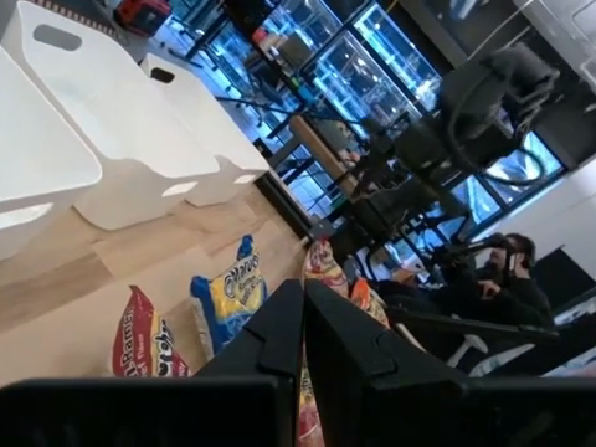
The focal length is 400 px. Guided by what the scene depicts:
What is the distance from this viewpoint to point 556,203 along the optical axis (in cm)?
378.1

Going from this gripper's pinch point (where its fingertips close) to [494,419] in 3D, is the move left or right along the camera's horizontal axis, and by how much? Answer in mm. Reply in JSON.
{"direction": "right", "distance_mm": 17}

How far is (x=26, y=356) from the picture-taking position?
21.5 cm

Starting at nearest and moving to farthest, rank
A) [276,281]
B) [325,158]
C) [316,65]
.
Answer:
[276,281], [325,158], [316,65]

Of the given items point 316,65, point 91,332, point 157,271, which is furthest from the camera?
point 316,65

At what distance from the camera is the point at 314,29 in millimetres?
3663

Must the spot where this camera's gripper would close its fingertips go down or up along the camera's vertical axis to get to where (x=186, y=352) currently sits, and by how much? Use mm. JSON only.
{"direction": "down", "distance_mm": 86}

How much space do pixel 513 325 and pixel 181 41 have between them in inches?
155.66

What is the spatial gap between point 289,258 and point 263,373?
1.997 feet

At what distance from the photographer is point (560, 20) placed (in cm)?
353.3

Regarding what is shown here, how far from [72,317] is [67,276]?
0.035 metres

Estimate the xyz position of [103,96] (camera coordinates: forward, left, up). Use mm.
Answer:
(437, 220, 144)

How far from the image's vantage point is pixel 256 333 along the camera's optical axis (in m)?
0.073

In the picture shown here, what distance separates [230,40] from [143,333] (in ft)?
13.240

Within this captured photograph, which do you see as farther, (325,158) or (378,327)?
(325,158)

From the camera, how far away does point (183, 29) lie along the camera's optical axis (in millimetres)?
3854

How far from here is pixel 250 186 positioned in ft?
2.512

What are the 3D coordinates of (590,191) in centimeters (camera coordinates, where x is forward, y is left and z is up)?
(368.9, -253.0, 27.4)

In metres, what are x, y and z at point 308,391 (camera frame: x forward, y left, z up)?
(0.356, -0.009, -0.149)

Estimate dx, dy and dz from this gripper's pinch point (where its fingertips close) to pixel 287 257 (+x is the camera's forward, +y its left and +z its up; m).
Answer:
(0.551, 0.020, -0.036)

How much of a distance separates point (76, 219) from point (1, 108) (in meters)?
0.105

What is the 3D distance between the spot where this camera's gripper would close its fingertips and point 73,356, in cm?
20.2

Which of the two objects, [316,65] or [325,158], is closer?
[325,158]

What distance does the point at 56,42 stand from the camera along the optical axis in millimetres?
371

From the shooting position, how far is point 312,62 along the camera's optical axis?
3.700m

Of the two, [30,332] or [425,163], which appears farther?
[425,163]

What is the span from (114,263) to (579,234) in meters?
4.281
